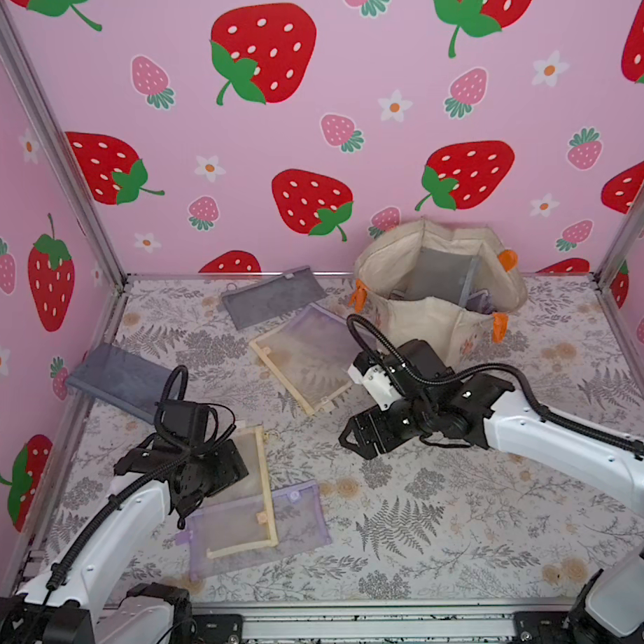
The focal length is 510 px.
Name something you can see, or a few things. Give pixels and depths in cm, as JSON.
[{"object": "aluminium frame rail front", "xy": [269, 629], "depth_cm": 77.9}]
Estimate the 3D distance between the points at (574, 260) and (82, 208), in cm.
113.3
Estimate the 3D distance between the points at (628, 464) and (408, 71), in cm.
73.6
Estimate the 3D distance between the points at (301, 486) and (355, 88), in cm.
72.5
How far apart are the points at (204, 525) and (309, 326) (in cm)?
46.6
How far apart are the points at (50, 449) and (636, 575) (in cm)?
98.6
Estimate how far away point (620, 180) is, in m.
1.08
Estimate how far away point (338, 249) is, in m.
1.21
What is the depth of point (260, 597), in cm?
79.8
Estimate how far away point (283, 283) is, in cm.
122.7
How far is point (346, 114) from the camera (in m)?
0.97
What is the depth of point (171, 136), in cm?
99.6
